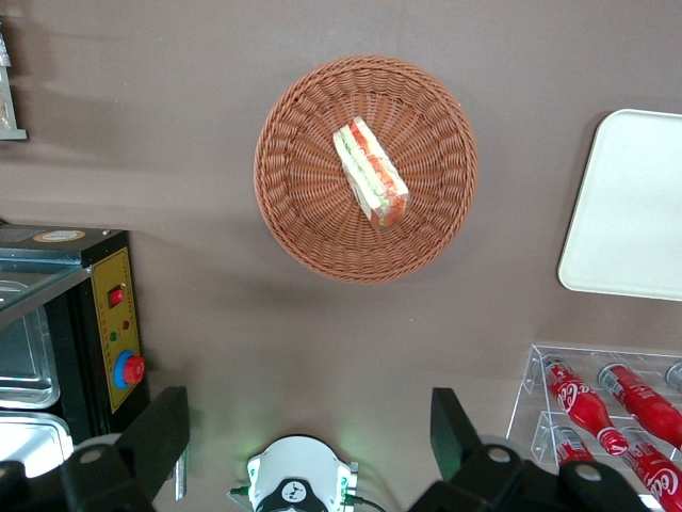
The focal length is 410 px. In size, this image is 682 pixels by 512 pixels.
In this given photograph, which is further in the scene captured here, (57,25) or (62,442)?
(62,442)

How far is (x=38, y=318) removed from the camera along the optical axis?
55.5 centimetres

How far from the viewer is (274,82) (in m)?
0.56

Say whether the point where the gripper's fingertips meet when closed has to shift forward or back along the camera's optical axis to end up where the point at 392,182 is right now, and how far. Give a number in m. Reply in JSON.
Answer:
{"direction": "forward", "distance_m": 0.315}

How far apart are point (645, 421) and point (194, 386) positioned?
70.3 cm

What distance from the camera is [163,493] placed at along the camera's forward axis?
79.4cm

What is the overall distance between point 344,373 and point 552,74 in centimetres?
54.4

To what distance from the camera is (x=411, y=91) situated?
52.7cm

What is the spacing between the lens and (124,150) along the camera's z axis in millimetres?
590

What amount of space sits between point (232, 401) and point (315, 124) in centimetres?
48.7

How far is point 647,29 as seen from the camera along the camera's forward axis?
0.53 meters

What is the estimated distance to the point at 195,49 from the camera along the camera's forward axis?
21.58 inches

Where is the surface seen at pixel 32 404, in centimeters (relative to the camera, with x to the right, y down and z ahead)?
(-44.6, 20.5, 58.9)

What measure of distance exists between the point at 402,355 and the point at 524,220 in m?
0.29

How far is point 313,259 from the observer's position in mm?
585

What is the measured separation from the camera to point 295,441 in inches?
28.15

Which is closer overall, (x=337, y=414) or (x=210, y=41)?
(x=210, y=41)

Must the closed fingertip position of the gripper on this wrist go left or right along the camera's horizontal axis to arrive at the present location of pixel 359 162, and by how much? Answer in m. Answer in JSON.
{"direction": "right", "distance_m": 0.031}

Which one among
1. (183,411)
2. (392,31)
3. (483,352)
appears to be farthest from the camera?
(483,352)

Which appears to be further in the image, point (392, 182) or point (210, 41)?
point (210, 41)

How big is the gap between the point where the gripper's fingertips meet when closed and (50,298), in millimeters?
433

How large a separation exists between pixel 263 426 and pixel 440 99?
0.61 metres

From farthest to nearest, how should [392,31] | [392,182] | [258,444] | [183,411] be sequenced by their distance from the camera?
[258,444] > [392,31] > [392,182] > [183,411]

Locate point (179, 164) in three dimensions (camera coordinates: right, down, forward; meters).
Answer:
(-0.238, -0.140, 0.596)

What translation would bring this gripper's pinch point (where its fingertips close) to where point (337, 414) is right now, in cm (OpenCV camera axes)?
(0.0, 21.7, 56.5)

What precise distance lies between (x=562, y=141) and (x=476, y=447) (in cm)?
58.2

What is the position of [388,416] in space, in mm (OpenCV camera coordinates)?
(79, 273, 728)
